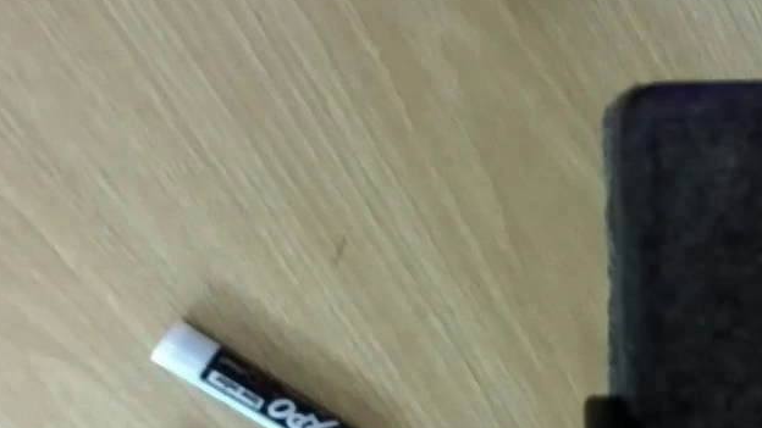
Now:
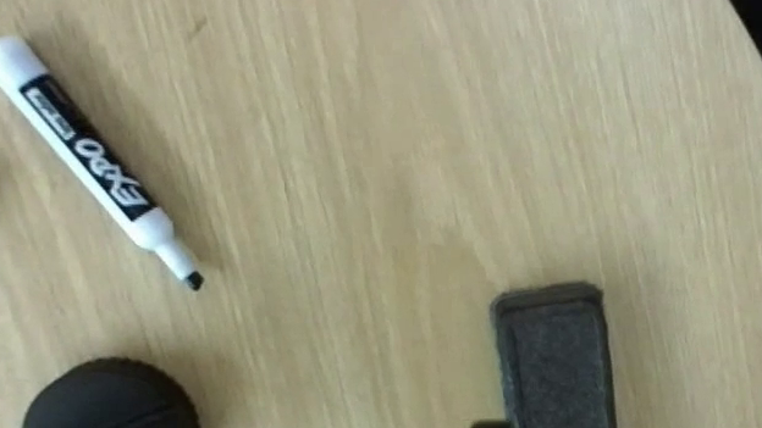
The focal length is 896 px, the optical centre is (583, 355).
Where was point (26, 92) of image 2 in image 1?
[207, 377]
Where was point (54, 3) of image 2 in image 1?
[198, 272]
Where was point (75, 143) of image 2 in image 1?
[266, 409]
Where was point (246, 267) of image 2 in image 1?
out of view
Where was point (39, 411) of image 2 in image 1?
out of view
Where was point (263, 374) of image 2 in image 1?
out of view
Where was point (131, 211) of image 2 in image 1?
out of view
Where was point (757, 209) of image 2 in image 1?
out of view
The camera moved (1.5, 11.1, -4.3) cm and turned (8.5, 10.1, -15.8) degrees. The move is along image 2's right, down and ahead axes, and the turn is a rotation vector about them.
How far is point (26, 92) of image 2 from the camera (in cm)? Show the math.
Match in image 1: (207, 377)
Lens distortion: small
With the camera's turn undone = (207, 377) rotated by (-8.5, -10.1, 15.8) degrees = (-7, 381)
Parallax in y = 381 - 92 = 289 px
Pixels from centre = 381 - 355 = 26 px
Depth = (focal length * move down - pixels from centre * move ahead) / parallax = (896 * 11.1 - 26 * (-4.3)) / 289 = (9945.6 - (-111.8)) / 289 = 10057.4 / 289 = 34.8 cm
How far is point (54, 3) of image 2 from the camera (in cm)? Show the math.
Match in image 1: (198, 272)
Lens distortion: small
With the camera's turn undone = (198, 272) rotated by (-8.5, -10.1, 15.8) degrees = (25, 269)
Parallax in y = 269 - 3 = 266 px
Pixels from centre = 269 - 355 = -86 px
Depth = (focal length * move down - pixels from centre * move ahead) / parallax = (896 * 11.1 - (-86) * (-4.3)) / 266 = (9945.6 - 369.8) / 266 = 9575.8 / 266 = 36.0 cm
